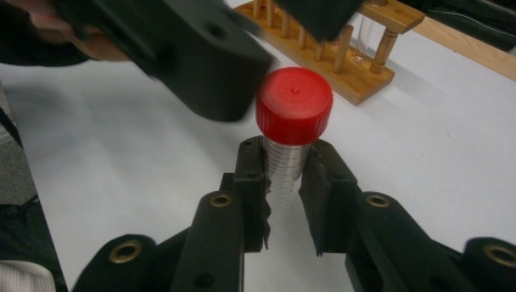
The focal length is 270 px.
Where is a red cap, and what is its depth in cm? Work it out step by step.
Pixel: (295, 100)
Edges: (283, 144), (302, 68)
Size in pixels = sqrt((302 - 283)^2 + (144 - 68)^2) = 78 px
Actual size ≈ 1.8 cm
Depth = focal length * actual size / size in pixels = 270 * 1.8 / 78 = 6.2 cm
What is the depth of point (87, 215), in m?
0.221
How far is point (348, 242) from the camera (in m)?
0.078
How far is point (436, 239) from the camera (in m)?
0.213
